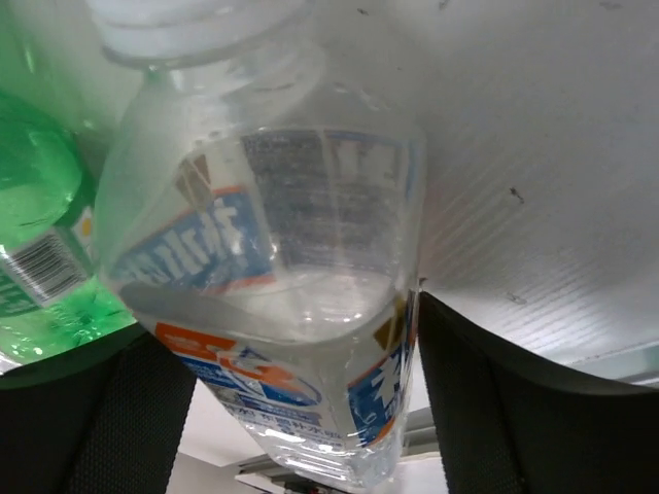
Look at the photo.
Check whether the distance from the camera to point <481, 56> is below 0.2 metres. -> yes
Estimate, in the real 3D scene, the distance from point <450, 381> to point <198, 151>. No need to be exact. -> 0.09 metres
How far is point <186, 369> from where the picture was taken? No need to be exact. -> 0.13 metres
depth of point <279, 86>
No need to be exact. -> 0.10 metres
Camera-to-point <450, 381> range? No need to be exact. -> 0.11 metres
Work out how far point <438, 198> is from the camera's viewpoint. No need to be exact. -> 0.12 metres
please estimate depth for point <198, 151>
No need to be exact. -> 0.11 metres
